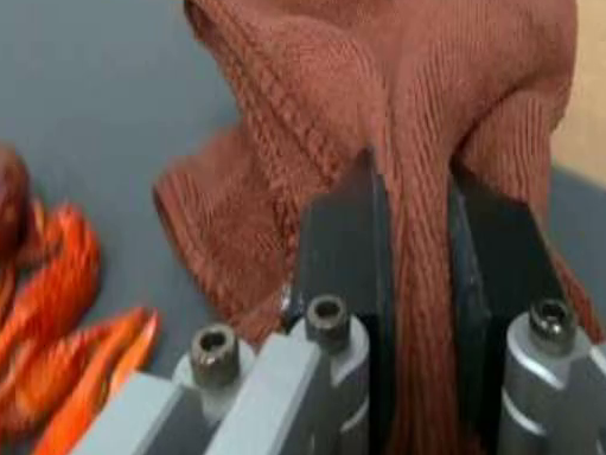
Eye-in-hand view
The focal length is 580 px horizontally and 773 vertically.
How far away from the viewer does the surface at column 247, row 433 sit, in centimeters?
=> Roughly 6.9 cm.
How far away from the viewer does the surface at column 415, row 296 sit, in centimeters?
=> Roughly 11.2 cm.
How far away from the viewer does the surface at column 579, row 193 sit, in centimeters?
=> Roughly 19.2 cm.
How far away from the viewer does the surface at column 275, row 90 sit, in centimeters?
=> Roughly 14.9 cm.
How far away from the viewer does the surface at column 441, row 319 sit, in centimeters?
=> Roughly 11.0 cm.
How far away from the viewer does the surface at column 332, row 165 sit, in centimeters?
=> Roughly 14.0 cm.
